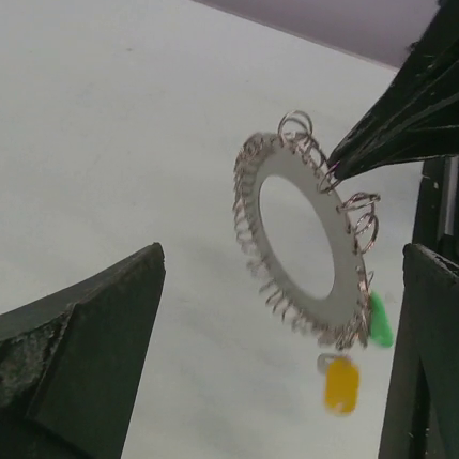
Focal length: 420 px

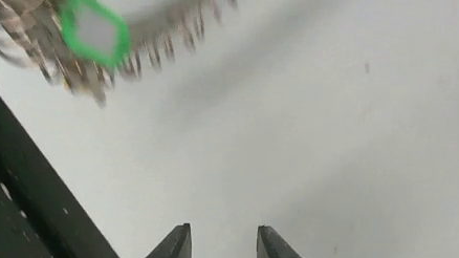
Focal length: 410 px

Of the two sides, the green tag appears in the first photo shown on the right.
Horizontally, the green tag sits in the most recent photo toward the left.
